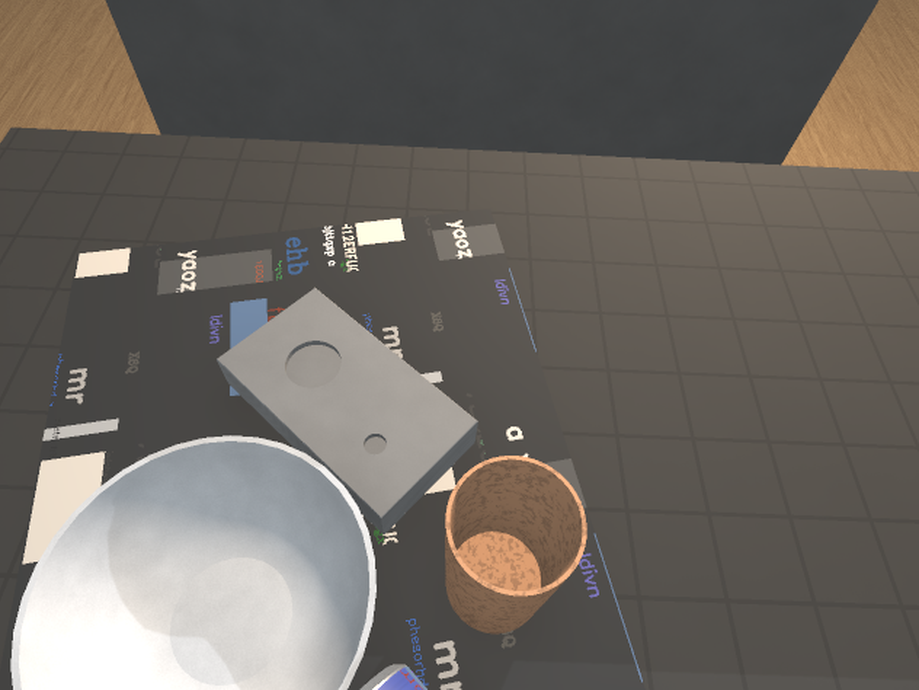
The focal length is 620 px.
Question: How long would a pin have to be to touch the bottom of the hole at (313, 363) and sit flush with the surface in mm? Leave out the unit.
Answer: 5

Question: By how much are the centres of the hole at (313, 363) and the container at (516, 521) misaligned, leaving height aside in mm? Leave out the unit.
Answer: 160

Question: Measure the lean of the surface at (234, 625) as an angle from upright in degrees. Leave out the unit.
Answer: 90

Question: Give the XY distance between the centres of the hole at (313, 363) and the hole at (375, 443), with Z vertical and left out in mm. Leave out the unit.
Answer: 66

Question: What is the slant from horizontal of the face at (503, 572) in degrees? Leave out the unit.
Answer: 0

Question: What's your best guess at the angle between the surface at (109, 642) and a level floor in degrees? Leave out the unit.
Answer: 46

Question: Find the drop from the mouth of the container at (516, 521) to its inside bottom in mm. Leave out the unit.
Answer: 91

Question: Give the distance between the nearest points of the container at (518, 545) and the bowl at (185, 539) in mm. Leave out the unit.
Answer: 32

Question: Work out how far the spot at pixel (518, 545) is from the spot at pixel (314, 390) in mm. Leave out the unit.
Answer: 145

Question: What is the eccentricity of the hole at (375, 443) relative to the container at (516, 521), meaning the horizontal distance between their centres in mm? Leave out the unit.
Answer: 94

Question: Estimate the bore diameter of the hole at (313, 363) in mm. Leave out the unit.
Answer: 34

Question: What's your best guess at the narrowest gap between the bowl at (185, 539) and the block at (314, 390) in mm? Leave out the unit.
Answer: 13

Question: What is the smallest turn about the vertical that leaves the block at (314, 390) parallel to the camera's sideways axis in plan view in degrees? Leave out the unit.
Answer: 42

